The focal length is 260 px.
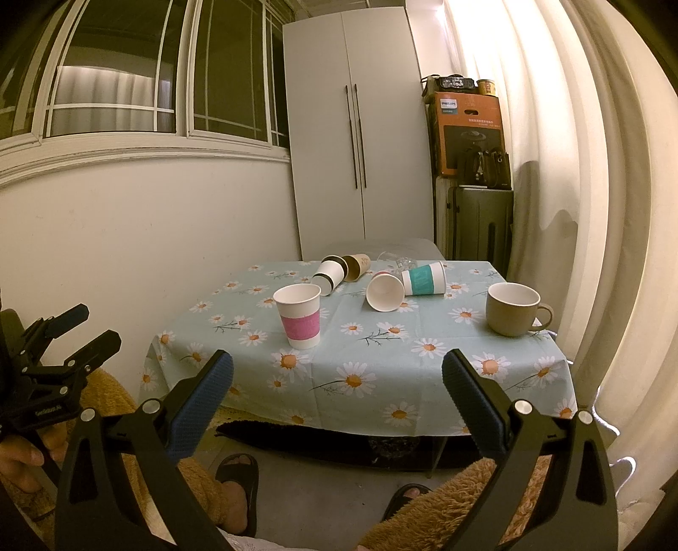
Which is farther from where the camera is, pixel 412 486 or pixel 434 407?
pixel 412 486

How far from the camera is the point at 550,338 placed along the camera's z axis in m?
0.328

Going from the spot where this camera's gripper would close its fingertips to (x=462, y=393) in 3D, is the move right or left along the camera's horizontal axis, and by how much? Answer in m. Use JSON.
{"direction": "right", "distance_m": 0.047}

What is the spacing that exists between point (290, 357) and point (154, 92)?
111.0cm

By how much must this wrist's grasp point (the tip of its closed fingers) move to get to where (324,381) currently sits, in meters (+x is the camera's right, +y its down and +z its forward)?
(-0.018, 0.115, 0.244)

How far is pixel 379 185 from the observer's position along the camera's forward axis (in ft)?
5.590

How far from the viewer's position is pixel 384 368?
0.352 m

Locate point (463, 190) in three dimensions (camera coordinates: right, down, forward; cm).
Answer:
(64.6, -45.7, 114.7)

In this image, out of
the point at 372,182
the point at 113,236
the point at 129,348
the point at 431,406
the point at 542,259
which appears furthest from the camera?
the point at 372,182

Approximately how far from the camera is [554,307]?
0.815 metres

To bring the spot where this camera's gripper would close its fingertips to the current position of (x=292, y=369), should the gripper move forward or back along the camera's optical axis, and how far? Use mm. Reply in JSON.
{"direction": "forward", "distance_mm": 256}

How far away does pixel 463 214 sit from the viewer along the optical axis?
1.188 m

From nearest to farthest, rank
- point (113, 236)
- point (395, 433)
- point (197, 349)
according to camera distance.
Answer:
1. point (395, 433)
2. point (197, 349)
3. point (113, 236)

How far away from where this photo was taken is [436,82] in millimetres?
1152

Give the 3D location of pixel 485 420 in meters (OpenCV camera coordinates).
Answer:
(0.048, 0.045, 0.065)

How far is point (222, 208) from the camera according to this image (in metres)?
1.134

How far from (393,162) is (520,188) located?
0.896m

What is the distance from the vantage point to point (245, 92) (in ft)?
4.006

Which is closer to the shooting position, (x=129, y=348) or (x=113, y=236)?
(x=113, y=236)

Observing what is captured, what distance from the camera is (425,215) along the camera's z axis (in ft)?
5.595

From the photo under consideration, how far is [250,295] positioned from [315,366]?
33.9 centimetres

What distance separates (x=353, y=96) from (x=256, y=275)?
59.31 inches

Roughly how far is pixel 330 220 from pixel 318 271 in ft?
4.421

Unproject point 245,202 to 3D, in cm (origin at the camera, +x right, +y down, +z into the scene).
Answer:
(-49.2, -43.2, 133.1)

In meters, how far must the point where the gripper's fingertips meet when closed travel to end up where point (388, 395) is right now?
0.269

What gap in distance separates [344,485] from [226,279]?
1023 mm

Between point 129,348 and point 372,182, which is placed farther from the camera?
point 372,182
